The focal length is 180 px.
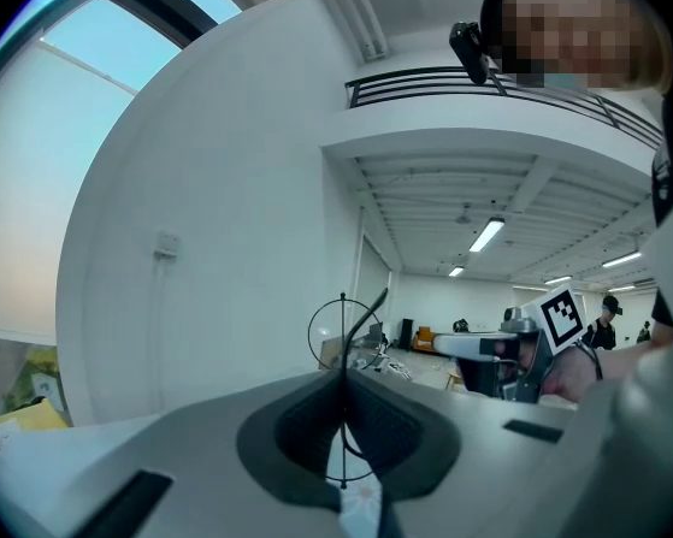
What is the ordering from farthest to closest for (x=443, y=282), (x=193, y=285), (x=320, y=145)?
1. (x=443, y=282)
2. (x=320, y=145)
3. (x=193, y=285)

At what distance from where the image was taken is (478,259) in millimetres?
3727

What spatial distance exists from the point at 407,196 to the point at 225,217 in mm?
2251

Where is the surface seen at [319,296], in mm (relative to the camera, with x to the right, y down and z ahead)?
(-149, 243, 1572)

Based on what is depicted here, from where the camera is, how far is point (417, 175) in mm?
1863

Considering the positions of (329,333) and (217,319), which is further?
(329,333)

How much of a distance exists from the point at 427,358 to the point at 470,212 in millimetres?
3983

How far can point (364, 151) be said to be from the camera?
139.9 cm

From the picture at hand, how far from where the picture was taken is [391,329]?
18.046ft

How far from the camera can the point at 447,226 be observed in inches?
109.09

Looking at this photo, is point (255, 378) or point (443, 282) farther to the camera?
point (443, 282)

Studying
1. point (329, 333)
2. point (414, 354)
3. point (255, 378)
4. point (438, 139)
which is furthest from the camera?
point (414, 354)

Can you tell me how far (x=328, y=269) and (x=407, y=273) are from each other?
4745 mm

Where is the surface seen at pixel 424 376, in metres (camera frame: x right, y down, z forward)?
(1.806, 2.195, 3.132)

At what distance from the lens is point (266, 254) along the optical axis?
1.016 metres

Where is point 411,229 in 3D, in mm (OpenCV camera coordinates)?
(1372, -748, 3175)

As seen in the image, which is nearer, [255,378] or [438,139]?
[255,378]

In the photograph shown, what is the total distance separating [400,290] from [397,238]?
2.555m

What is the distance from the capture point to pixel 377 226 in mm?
2998

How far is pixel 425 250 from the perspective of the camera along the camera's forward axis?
13.151 feet

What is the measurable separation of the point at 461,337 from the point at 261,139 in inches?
48.20

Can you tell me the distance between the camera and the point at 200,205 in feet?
2.125

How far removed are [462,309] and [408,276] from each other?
2.082m
